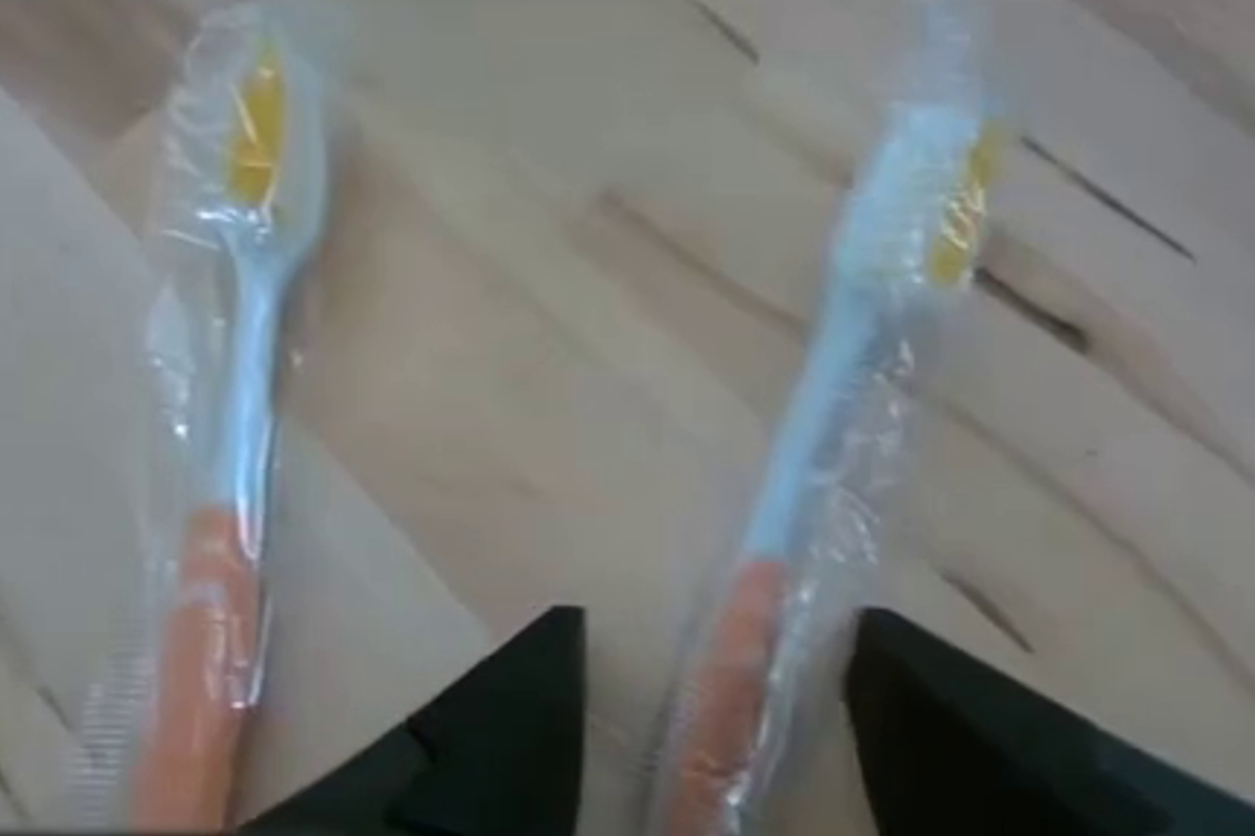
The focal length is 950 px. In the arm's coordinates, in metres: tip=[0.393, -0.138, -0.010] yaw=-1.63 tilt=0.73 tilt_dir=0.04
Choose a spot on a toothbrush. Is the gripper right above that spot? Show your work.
Toothbrush: pixel (263, 217)
Going straight down, the gripper lands at: (718, 650)
Error right in the picture: about -0.060 m
Error up in the picture: about 0.058 m
Picture right, in the arm's axes = (cos(yaw), sin(yaw)) = (cos(-1.63), sin(-1.63)) = (-0.059, -0.998)
Picture up, in the arm's axes = (-sin(yaw), cos(yaw)) = (0.998, -0.059)
Move = error right * picture right + error up * picture up = -0.060 * (-0.059, -0.998) + 0.058 * (0.998, -0.059) = (0.061, 0.056) m
Target = tip + move = (0.393, -0.138) + (0.061, 0.056) = (0.454, -0.082) m
Distance to move = sqrt(0.061^2 + 0.056^2) = 0.083 m
Lined up (within 0.02 m)? 0.083 >= 0.02, so no
